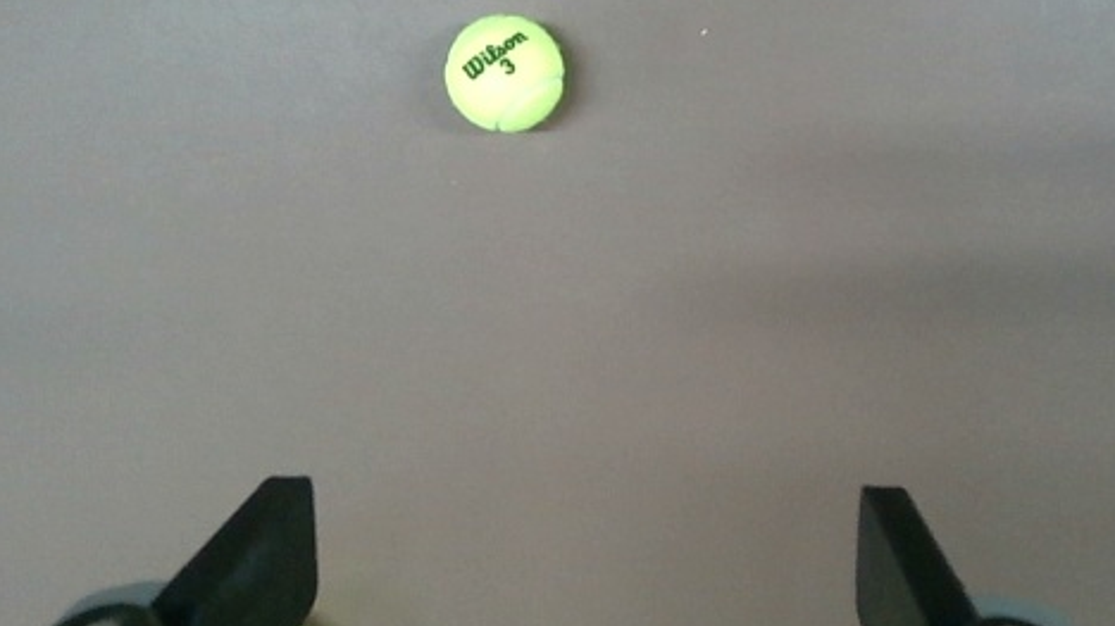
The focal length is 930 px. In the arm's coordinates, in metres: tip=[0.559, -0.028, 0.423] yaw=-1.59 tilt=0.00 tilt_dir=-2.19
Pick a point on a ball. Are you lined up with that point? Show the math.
Ball: at (508, 74)
Spot straight below the gripper: (629, 226)
Gap right in the image ≈ -0.065 m
Gap up in the image ≈ 0.096 m
Image right, in the arm's axes = (cos(yaw), sin(yaw)) = (cos(-1.59), sin(-1.59)) = (-0.019, -1.000)
Image up, in the arm's axes = (-sin(yaw), cos(yaw)) = (1.000, -0.019)
Move = gap right * image right + gap up * image up = -0.065 * (-0.019, -1.000) + 0.096 * (1.000, -0.019) = (0.097, 0.063) m
Goal = tip + move = (0.559, -0.028) + (0.097, 0.063) = (0.656, 0.035) m
Distance to move = sqrt(0.097^2 + 0.063^2) = 0.116 m
Lined up (within 0.02 m)? 0.116 >= 0.02, so no
